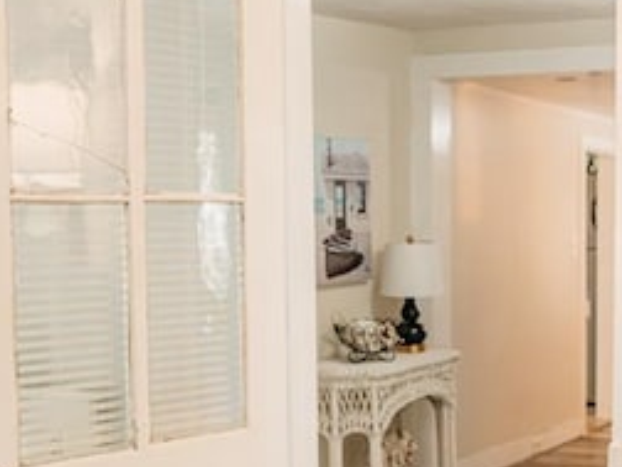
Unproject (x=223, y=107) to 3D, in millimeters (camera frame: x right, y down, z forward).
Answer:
(-183, -268, 2644)

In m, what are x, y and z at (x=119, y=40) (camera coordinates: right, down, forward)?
(-0.37, -0.38, 2.46)

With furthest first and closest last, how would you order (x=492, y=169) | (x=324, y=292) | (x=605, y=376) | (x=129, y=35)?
(x=605, y=376) > (x=492, y=169) > (x=324, y=292) > (x=129, y=35)

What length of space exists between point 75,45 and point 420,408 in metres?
3.67

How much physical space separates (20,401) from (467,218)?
4.26 m

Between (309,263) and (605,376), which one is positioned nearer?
(309,263)

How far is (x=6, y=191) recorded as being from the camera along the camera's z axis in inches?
90.4

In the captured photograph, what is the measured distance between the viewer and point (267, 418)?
8.84 feet

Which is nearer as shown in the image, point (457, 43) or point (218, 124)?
point (218, 124)

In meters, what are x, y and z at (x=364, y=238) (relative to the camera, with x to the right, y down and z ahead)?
(0.26, 0.02, 5.71)

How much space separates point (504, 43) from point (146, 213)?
143 inches

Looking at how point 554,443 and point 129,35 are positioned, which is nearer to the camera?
point 129,35

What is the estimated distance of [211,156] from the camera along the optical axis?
2.62 m

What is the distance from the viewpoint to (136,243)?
2470 millimetres

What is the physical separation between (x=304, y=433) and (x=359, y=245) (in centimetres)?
291

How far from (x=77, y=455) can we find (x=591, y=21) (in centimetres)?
389

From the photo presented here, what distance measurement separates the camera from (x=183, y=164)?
2.58m

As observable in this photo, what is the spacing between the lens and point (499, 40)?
5800 millimetres

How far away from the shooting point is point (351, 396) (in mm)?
5030

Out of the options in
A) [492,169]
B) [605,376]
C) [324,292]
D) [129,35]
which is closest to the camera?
[129,35]

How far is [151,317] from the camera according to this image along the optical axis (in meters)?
2.51

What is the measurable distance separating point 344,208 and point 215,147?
2942mm

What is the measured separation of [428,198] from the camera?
595 centimetres
